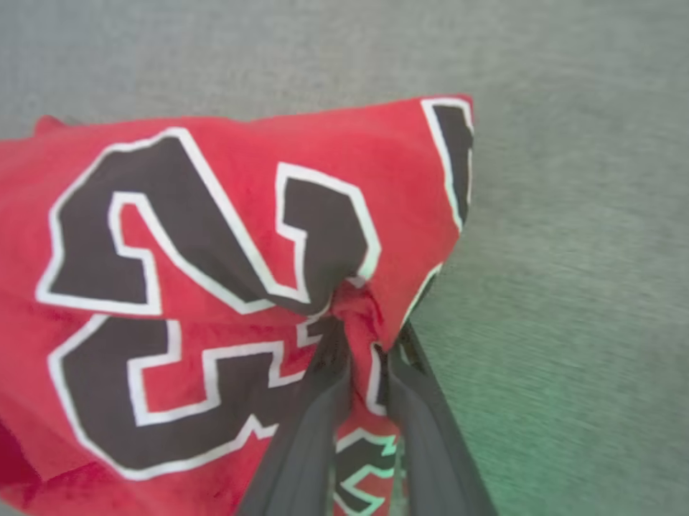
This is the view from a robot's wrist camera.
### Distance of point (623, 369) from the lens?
10.3 centimetres

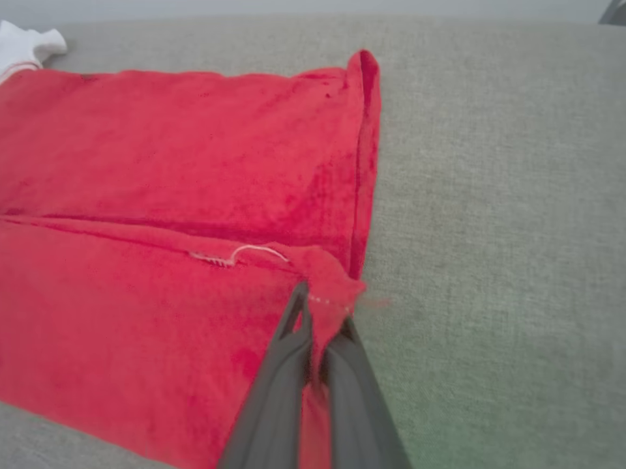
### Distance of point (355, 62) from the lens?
20.2 centimetres

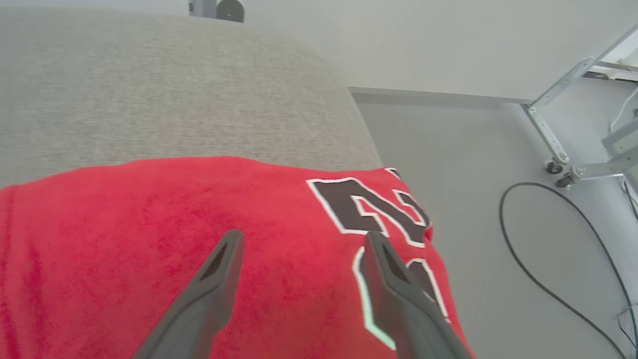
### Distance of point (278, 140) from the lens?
22.9 centimetres

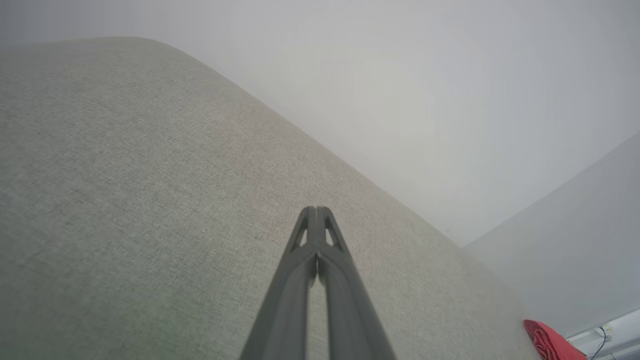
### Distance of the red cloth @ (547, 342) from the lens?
44.6 centimetres

